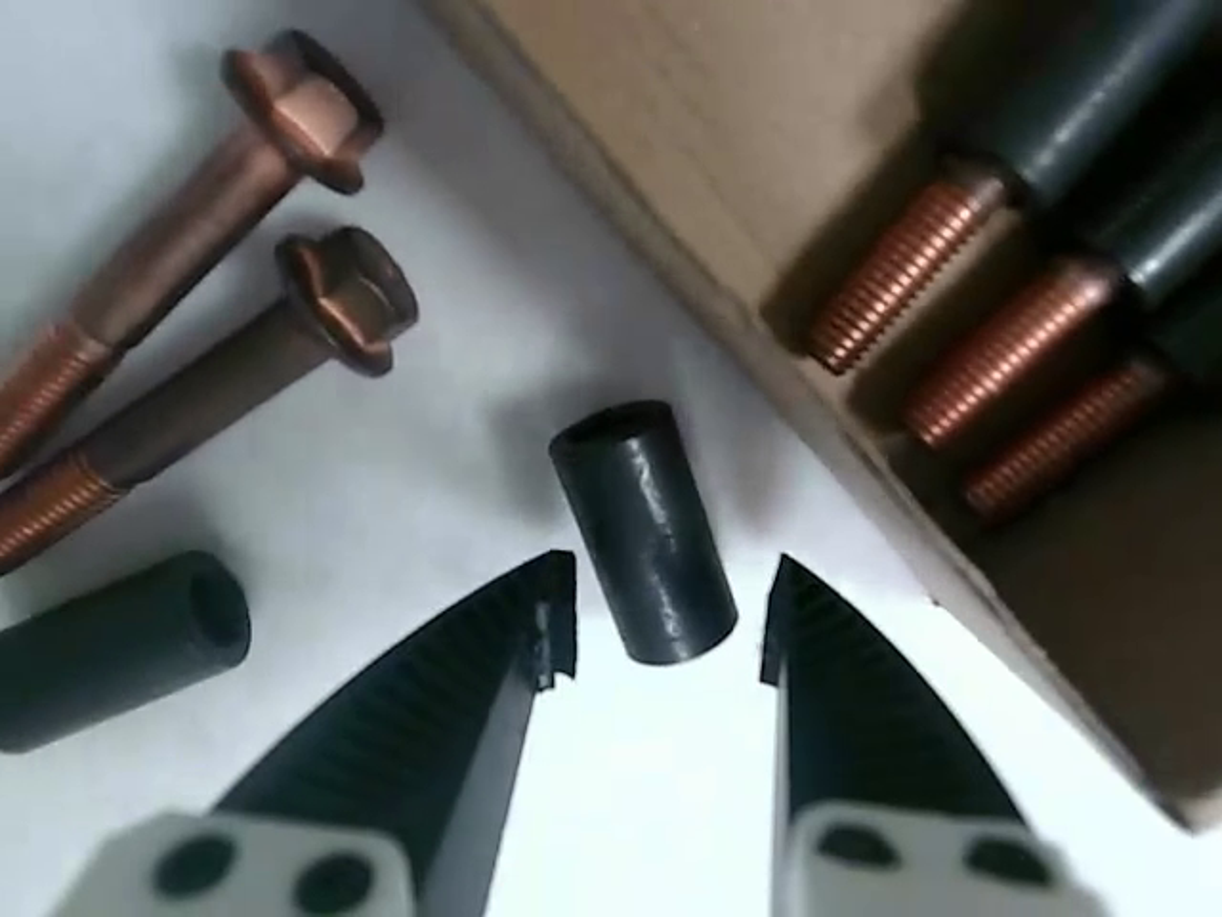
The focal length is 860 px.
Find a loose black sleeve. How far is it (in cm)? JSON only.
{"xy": [642, 518], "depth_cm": 11.9}
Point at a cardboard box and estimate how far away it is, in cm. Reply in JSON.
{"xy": [764, 132], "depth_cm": 11.7}
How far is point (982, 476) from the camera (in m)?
0.128
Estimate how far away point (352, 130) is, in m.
0.108
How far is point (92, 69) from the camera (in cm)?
11.4
